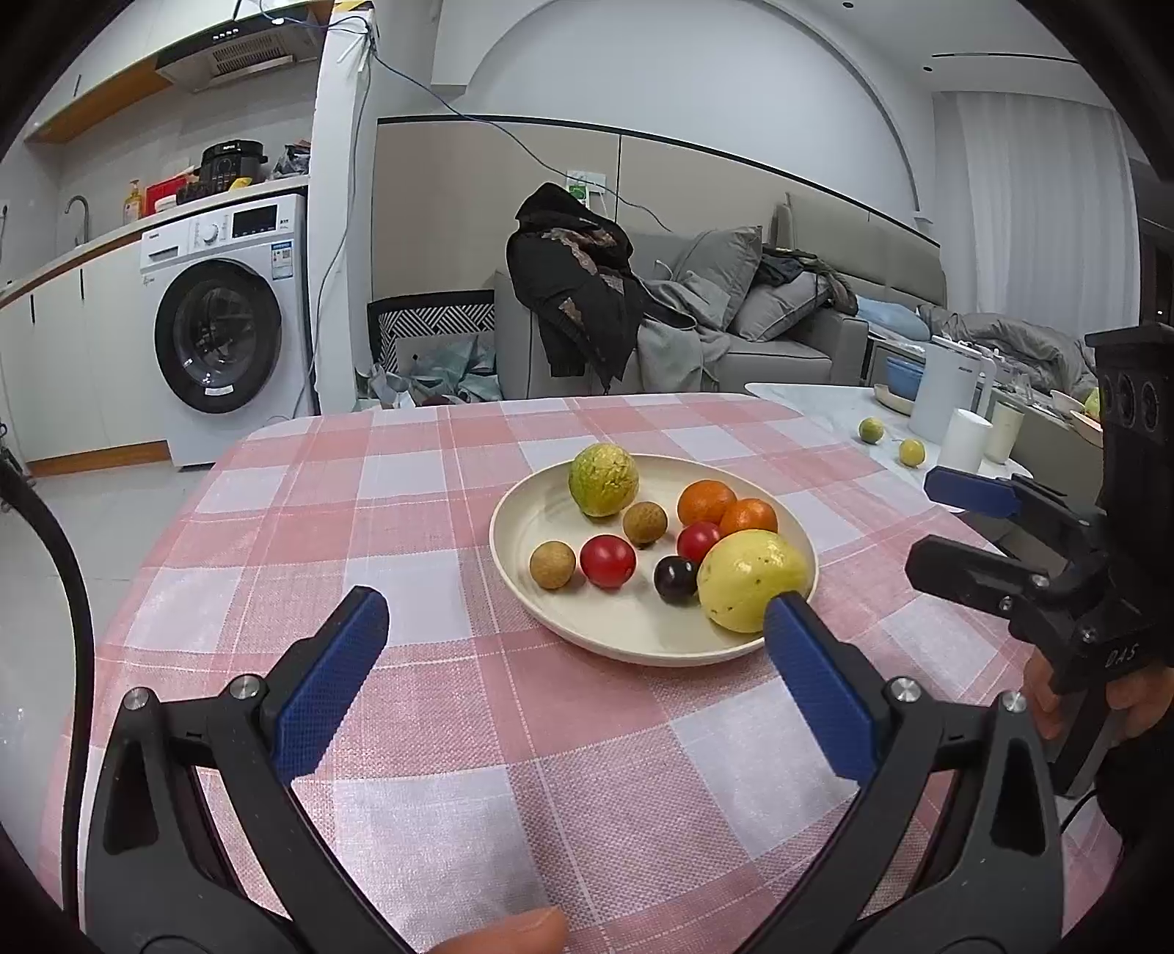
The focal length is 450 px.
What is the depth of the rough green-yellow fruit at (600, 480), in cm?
34.5
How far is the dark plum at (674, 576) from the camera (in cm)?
29.4
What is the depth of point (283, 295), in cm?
126.2
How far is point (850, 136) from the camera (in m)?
2.19
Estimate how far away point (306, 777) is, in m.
0.15
